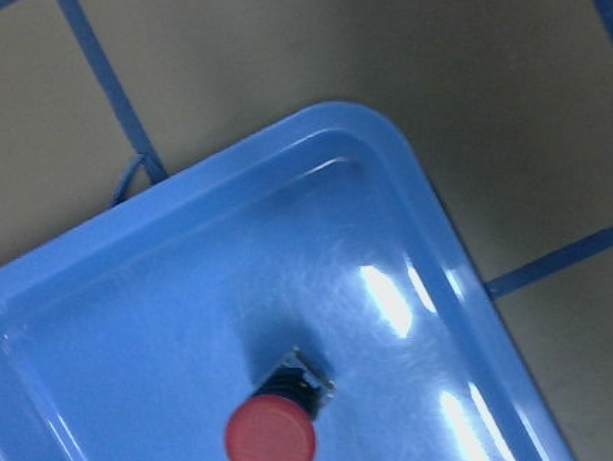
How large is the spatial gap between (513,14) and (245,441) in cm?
21.7

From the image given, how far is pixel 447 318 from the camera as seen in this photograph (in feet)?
0.982

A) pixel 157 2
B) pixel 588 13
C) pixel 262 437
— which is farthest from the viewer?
pixel 157 2

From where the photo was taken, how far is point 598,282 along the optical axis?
0.295 m

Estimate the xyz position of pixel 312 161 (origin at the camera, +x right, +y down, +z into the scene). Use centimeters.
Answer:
(0.3, -3.1, 29.7)

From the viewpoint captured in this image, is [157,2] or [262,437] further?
[157,2]

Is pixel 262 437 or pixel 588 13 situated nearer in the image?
pixel 262 437

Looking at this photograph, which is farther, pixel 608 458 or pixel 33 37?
pixel 33 37

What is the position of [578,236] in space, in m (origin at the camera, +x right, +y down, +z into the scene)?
(0.126, 0.003, 0.295)

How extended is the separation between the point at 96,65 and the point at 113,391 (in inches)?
6.14

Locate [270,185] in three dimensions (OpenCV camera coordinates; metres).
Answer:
(-0.016, -0.020, 0.303)

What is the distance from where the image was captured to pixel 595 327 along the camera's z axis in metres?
0.296

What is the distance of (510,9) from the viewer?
29.4 cm

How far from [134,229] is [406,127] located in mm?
132

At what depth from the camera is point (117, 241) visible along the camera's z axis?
0.305 m

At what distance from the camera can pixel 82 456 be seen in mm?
326

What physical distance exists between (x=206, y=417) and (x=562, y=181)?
0.203 meters

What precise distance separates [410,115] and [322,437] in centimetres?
15.8

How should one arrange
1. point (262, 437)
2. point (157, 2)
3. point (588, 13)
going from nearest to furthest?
1. point (262, 437)
2. point (588, 13)
3. point (157, 2)

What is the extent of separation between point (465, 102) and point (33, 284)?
0.216 meters

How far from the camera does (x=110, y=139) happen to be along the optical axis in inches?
12.73

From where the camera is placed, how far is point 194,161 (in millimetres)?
318

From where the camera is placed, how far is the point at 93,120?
12.76 inches
